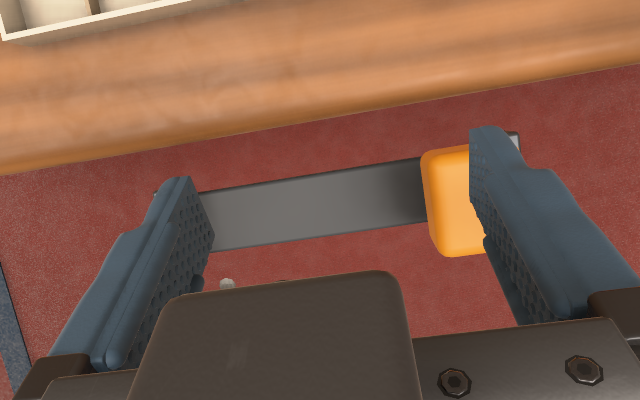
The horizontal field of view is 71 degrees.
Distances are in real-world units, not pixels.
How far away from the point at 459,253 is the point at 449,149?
0.212ft

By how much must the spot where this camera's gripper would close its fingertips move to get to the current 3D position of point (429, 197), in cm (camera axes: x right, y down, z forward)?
(6.3, 0.3, 11.7)

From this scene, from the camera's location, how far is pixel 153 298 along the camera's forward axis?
4.67 inches

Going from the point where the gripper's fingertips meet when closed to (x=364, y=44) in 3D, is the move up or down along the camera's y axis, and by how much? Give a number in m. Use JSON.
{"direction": "up", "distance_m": 0.110}

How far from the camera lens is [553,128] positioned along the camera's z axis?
1049mm

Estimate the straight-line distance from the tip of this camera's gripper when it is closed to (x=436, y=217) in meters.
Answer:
0.131

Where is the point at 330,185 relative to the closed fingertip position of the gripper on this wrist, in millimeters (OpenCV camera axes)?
(4, -6, 182)

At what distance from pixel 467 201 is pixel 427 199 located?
0.030m

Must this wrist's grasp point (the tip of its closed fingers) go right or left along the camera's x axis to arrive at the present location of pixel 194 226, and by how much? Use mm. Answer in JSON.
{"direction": "left", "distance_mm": 47}

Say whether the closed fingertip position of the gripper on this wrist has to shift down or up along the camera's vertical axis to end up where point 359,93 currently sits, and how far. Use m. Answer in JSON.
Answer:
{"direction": "up", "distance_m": 0.076}

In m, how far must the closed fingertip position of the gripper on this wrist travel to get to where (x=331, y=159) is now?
0.957

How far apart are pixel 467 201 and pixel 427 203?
0.106 feet

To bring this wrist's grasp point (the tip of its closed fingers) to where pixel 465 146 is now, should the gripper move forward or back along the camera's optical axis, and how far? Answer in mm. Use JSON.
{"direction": "forward", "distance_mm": 123}

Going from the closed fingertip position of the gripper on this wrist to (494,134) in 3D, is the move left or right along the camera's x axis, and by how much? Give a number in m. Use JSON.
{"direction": "right", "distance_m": 0.049}

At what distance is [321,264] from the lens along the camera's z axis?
1.163 meters

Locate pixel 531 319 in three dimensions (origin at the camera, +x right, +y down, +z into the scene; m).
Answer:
(0.051, 0.029, 0.108)

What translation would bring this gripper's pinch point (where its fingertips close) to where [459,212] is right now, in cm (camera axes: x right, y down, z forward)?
(7.9, 1.2, 10.7)

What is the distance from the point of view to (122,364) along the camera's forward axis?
9.8cm

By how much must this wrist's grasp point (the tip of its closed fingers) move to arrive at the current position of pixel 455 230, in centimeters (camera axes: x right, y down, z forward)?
(7.7, 2.3, 10.9)

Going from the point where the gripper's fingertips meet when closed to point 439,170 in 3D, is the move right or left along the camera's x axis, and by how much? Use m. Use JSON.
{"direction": "right", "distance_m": 0.066}
